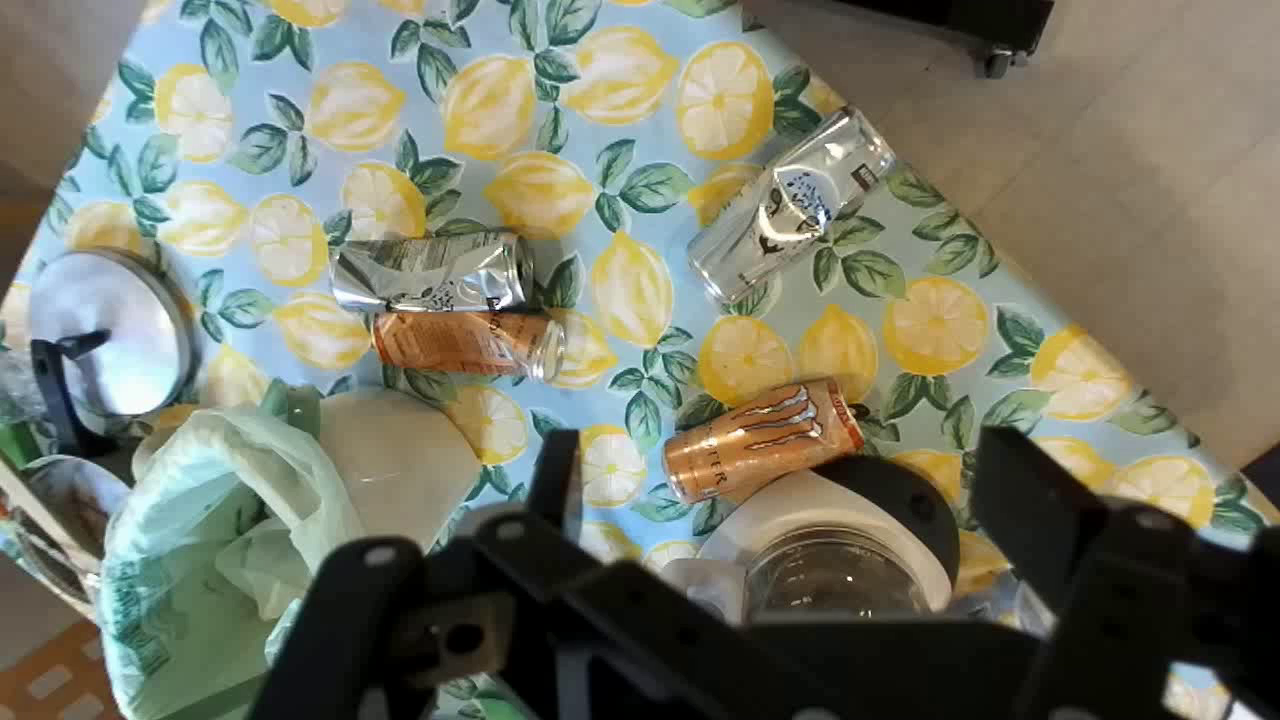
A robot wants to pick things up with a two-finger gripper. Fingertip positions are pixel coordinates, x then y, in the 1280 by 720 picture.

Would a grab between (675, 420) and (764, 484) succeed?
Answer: Yes

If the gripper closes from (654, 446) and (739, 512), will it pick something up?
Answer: No

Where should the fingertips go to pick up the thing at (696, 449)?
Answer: [[723, 399], [760, 486]]

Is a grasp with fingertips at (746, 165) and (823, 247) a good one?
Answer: Yes

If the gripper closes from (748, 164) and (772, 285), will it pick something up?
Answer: Yes

